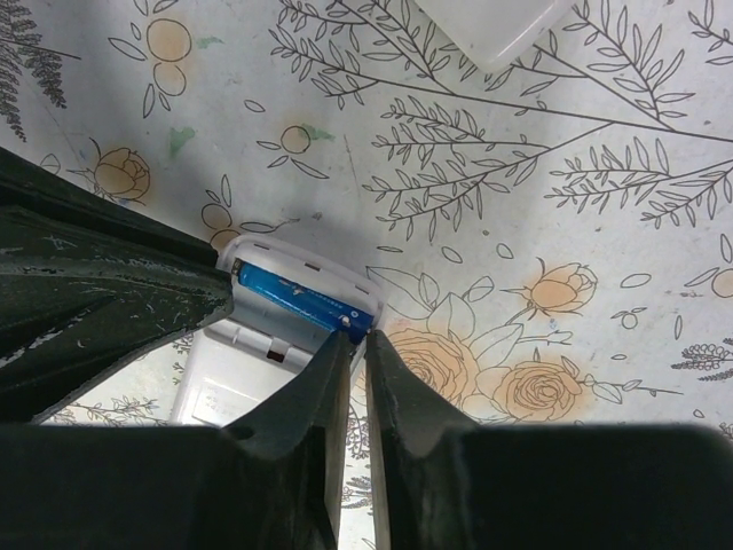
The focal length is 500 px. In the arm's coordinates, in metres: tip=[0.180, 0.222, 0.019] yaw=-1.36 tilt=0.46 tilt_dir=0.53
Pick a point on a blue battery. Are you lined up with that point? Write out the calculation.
Blue battery: at (329, 314)
Going straight down, the gripper lands at: (357, 340)
Gap right in the picture ≈ -0.009 m
Gap up in the picture ≈ 0.008 m
Picture right, in the arm's axes = (cos(yaw), sin(yaw)) = (cos(-1.36), sin(-1.36)) = (0.209, -0.978)
Picture up, in the arm's axes = (-sin(yaw), cos(yaw)) = (0.978, 0.209)
Move = gap right × picture right + gap up × picture up = -0.009 × (0.209, -0.978) + 0.008 × (0.978, 0.209) = (0.006, 0.010) m
New position = tip + move = (0.180, 0.222) + (0.006, 0.010) = (0.186, 0.232) m
Length of the move = √(0.006² + 0.010²) = 0.012 m
Lined up (within 0.02 m)? 0.012 < 0.02, so yes
